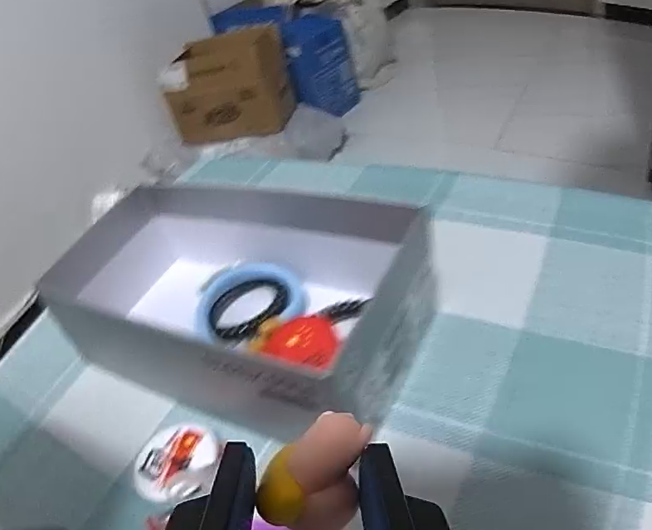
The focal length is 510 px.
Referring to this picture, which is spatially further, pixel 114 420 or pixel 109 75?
pixel 109 75

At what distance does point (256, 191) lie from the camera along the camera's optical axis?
25.7 centimetres

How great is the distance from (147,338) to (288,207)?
9.6 cm

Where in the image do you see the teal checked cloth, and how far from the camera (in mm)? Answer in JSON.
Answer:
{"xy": [586, 411], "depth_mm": 186}

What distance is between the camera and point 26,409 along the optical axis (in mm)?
254

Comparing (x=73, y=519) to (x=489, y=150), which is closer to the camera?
(x=73, y=519)

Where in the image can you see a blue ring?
[249,273]

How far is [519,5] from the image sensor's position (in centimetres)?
207.2

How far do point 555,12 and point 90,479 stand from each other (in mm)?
2497

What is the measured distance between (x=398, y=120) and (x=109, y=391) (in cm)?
123.7

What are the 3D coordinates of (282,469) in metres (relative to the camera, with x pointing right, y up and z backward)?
(-0.011, -0.051, -0.121)

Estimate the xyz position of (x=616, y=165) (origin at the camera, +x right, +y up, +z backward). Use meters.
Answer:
(0.660, 0.243, -1.020)

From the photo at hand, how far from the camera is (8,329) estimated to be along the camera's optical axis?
922mm

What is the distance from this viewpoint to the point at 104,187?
110.6cm

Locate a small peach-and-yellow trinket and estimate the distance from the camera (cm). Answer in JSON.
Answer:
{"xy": [286, 495], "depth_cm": 11.8}

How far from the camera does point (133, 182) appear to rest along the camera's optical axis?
1.178 meters

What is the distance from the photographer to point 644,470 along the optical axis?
0.518 feet

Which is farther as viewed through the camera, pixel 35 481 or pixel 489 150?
pixel 489 150

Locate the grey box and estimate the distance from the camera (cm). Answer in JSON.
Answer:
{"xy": [229, 368], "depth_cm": 18.1}

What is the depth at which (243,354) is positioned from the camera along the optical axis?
16.9 cm

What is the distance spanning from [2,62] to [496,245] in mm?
997
